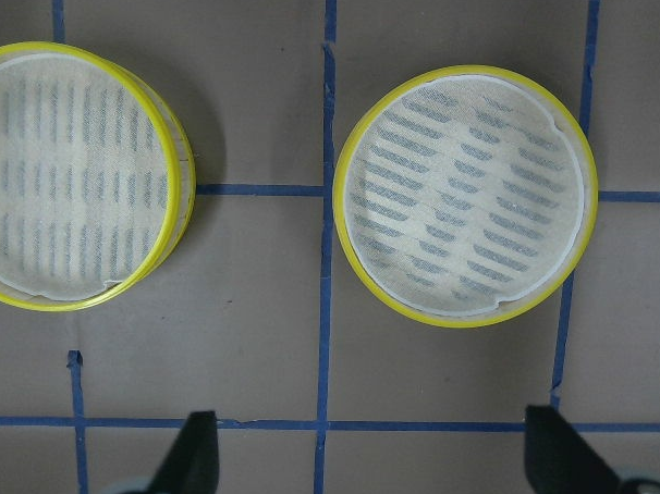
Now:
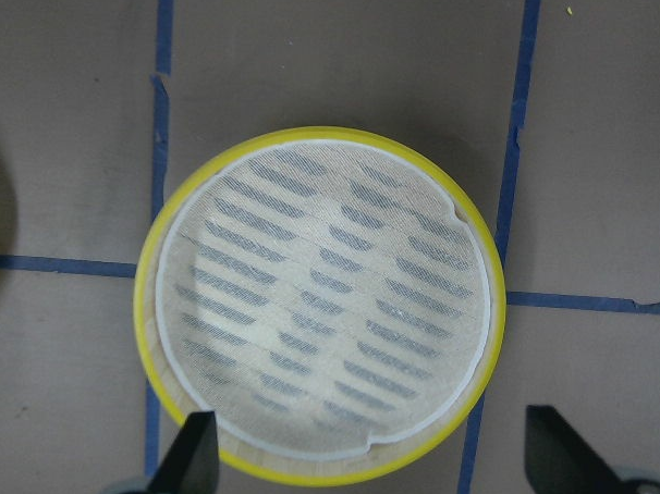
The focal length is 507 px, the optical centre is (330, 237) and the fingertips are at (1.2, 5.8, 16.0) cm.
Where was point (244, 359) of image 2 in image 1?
[401, 247]
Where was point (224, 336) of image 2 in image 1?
[386, 230]
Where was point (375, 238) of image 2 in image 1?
[494, 150]
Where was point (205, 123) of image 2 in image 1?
[361, 76]
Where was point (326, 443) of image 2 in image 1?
[464, 306]
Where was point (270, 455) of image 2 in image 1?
[426, 313]
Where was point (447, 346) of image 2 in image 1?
[550, 229]
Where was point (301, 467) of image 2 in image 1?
[450, 319]
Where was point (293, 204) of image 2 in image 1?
[434, 128]
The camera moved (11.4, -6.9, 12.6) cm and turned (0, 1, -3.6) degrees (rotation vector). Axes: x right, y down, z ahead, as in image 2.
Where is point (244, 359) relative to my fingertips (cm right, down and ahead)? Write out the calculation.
In image 1: (401, 247)
Lens distortion: small
Corrected for the turn = (401, 247) rotated by (0, -1, 3.6) degrees = (391, 251)
Parallax in x = 391 − 244 = 147 px
Pixels from centre = 391 − 330 = 61 px
Depth = (focal length × move right − pixels from centre × move ahead) / parallax = (507 × 11.4 − 61 × 12.6) / 147 = (5779.8 − 768.6) / 147 = 5011.2 / 147 = 34.1 cm
Right of the camera = (x − centre x) × depth / focal length = (244 − 330) × 34.1 / 507 = -5.8 cm
Down from the camera = (y − centre y) × depth / focal length = (359 − 237) × 34.1 / 507 = 8.2 cm
From the fingertips = (right, down, depth) − fingertips = (-5.8, 8.2, 34.1) − (1.2, 5.8, 16.0) = (-7.0, 2.4, 18.1) cm
Between the fingers? no
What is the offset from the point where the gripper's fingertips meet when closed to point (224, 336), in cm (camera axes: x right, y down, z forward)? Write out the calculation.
In image 1: (386, 230)
Lens distortion: small
Corrected for the turn = (386, 230) rotated by (0, -1, 3.6) degrees = (377, 233)
Parallax in x = 377 − 224 = 153 px
Pixels from centre = 377 − 330 = 47 px
Depth = (focal length × move right − pixels from centre × move ahead) / parallax = (507 × 11.4 − 47 × 12.6) / 153 = (5779.8 − 592.2) / 153 = 5187.6 / 153 = 33.9 cm
Right of the camera = (x − centre x) × depth / focal length = (224 − 330) × 33.9 / 507 = -7.1 cm
Down from the camera = (y − centre y) × depth / focal length = (336 − 237) × 33.9 / 507 = 6.6 cm
From the fingertips = (right, down, depth) − fingertips = (-7.1, 6.6, 33.9) − (1.2, 5.8, 16.0) = (-8.3, 0.8, 17.9) cm
Between the fingers? no
